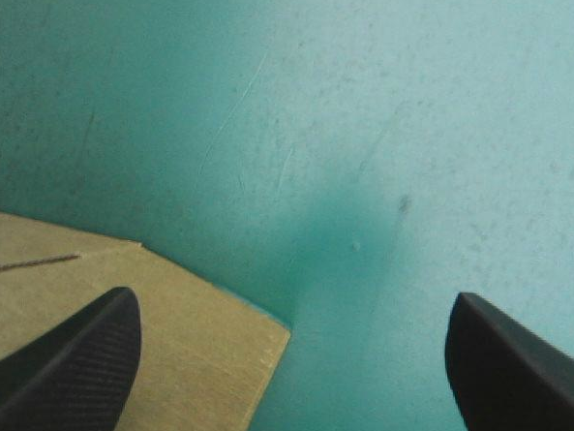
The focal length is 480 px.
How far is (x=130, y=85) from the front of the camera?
0.946 ft

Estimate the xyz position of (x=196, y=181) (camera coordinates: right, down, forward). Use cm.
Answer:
(-5.4, -2.0, 28.5)

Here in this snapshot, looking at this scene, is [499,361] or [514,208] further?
[514,208]

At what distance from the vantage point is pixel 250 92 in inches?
11.02

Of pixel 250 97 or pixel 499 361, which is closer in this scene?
pixel 499 361

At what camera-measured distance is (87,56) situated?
11.45 inches

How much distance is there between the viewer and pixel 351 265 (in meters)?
0.277

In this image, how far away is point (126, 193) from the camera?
0.954 feet

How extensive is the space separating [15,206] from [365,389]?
23.8 centimetres

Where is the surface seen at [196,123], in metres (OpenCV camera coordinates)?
(-0.054, -0.055, 0.284)

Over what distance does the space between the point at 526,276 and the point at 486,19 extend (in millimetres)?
143

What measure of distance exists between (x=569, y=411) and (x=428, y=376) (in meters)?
0.212

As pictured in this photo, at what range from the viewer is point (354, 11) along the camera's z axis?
0.889 ft

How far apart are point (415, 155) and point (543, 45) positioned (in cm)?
9.0

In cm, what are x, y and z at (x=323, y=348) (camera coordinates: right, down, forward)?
(2.1, 7.7, 28.0)

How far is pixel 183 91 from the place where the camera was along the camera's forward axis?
0.285 m

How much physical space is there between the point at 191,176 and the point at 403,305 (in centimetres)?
14.4

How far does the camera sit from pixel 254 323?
260 millimetres

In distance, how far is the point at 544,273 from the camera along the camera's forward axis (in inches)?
10.40

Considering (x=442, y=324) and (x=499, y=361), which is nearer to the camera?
(x=499, y=361)

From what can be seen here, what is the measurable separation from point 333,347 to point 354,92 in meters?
0.147
